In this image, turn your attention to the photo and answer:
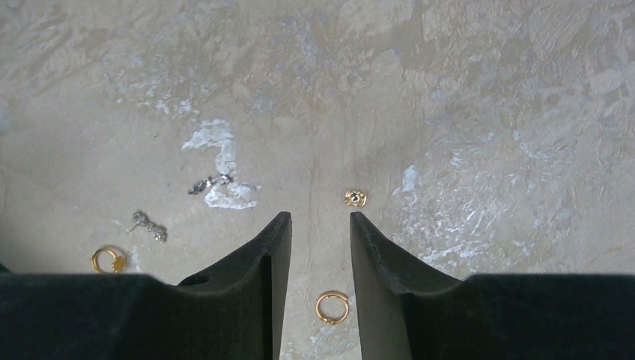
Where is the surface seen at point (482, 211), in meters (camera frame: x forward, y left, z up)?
(0.199, -0.098, -0.016)

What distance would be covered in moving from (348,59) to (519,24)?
0.098 metres

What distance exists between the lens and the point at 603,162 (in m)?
0.191

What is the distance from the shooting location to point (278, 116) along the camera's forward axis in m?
0.197

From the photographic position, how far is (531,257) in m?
0.202

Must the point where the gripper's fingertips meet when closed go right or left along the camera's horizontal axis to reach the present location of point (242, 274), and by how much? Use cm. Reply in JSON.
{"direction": "left", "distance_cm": 1.8}

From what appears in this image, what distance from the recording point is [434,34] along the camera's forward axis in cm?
18.5

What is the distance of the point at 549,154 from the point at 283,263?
0.174 m

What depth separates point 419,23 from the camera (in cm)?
18.5

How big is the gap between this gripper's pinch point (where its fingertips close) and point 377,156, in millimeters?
67

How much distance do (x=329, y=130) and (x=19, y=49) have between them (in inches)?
7.81

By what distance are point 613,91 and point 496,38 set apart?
0.075 meters

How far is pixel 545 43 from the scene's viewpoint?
7.20 inches

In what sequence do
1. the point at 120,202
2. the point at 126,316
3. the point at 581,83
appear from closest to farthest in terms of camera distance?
1. the point at 126,316
2. the point at 581,83
3. the point at 120,202

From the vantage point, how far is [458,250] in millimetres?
204

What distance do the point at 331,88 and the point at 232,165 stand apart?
0.251 feet

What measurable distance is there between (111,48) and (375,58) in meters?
0.160

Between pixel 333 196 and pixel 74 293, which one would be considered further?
pixel 333 196

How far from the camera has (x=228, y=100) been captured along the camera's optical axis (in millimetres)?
197

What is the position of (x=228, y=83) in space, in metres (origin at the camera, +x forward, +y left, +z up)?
(0.196, 0.058, 0.061)

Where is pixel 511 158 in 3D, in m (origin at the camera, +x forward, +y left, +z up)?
(0.193, -0.113, 0.016)

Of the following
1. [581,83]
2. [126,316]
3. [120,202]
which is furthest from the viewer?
[120,202]

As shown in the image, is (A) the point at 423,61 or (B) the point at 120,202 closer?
(A) the point at 423,61

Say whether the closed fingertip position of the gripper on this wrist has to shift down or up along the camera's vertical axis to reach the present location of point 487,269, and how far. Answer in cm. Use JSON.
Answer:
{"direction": "down", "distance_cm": 3.8}

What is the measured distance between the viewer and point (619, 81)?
0.603ft

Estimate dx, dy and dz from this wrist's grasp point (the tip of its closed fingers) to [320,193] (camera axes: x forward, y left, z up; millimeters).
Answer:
(53, 1, 10)

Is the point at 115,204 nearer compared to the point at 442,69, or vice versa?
the point at 442,69
